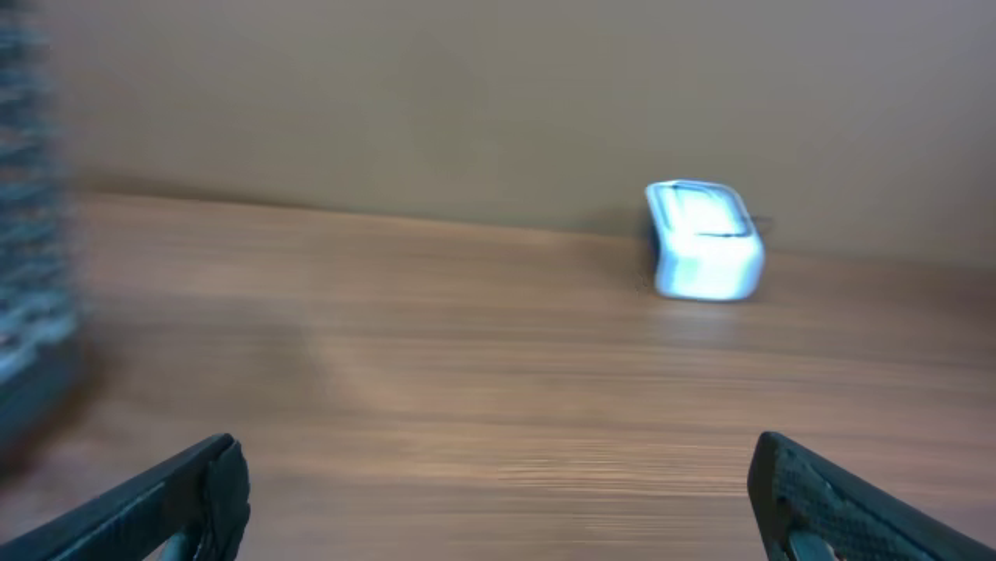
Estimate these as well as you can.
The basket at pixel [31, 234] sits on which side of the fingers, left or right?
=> The basket at pixel [31, 234]? left.
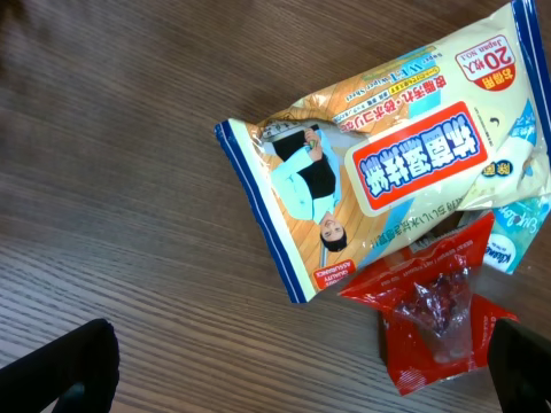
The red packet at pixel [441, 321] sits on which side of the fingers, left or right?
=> The red packet at pixel [441, 321]? right.
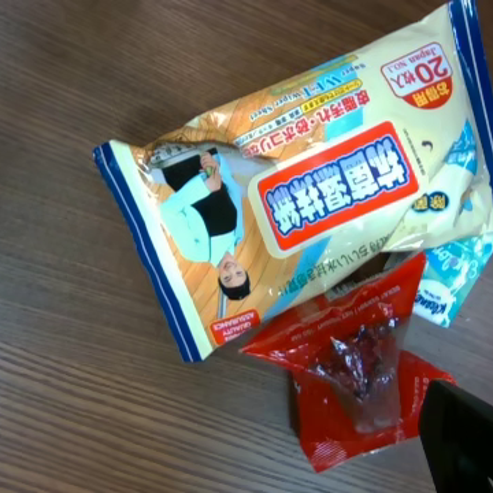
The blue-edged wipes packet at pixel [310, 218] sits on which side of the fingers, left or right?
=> The blue-edged wipes packet at pixel [310, 218]? right.
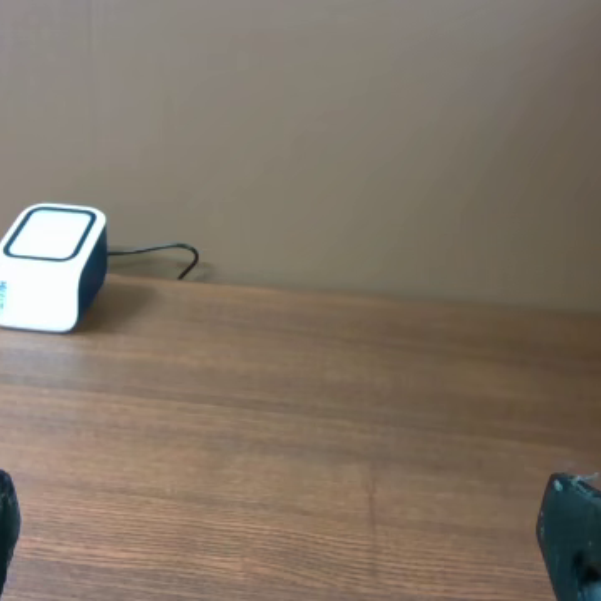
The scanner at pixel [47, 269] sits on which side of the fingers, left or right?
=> The scanner at pixel [47, 269]? left.
